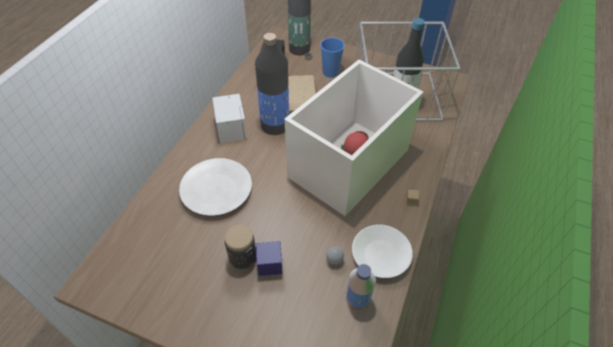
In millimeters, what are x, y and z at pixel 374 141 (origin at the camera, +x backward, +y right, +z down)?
(-1069, 158, -75)

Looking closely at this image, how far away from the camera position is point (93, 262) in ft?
3.61

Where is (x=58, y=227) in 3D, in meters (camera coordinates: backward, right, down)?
(-1.164, -0.621, 0.134)

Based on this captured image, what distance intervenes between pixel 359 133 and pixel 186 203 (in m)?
0.49

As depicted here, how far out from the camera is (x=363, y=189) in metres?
1.19

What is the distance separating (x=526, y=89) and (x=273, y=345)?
1054 millimetres

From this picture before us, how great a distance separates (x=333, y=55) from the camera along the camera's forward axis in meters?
1.46

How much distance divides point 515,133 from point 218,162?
0.86 m

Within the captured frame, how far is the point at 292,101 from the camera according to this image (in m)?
1.42

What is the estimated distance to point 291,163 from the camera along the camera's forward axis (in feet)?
3.97

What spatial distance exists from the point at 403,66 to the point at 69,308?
1.16 metres

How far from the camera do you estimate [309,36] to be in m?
1.57

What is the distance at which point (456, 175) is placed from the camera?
2.30 metres

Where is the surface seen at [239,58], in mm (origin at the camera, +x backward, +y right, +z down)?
(-1822, -262, -454)

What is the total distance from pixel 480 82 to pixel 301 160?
1968 mm

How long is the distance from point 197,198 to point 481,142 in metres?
1.74

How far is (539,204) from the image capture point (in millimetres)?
848

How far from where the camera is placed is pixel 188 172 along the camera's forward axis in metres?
1.25
